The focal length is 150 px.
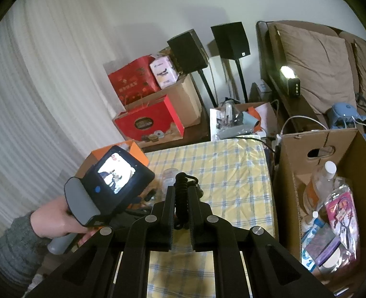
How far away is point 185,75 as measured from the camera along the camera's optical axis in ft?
2.51

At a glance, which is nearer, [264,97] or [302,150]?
[302,150]

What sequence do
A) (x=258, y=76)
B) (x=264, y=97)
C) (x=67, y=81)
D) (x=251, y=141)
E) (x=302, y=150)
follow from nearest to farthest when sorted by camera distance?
(x=302, y=150), (x=251, y=141), (x=67, y=81), (x=264, y=97), (x=258, y=76)

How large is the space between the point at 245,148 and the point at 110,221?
334 mm

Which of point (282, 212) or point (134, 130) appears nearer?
point (282, 212)

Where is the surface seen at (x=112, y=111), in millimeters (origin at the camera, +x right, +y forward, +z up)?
(-417, 791, 223)

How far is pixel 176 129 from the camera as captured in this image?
0.77m

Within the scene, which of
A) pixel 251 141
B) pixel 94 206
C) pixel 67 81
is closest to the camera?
pixel 94 206

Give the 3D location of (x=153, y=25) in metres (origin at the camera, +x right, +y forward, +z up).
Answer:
(-0.200, 0.758, 0.870)

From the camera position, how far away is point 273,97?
0.69 m

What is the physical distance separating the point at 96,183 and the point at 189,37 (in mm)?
736

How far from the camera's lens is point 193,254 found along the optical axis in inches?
8.56

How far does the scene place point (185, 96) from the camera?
2.422ft

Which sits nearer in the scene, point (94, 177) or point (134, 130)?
point (94, 177)

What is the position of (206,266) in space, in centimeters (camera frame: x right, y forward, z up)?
(4.1, 19.3, -20.0)

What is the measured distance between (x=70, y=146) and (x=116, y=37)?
0.86 meters

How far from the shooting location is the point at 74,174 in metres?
0.56

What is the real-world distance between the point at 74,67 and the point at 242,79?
97.1cm

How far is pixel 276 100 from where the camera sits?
63.9 centimetres

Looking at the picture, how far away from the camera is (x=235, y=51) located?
0.65 meters

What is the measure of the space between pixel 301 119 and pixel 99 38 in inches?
45.08

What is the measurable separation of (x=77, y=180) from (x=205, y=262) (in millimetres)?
244

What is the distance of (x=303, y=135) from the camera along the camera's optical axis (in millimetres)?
242
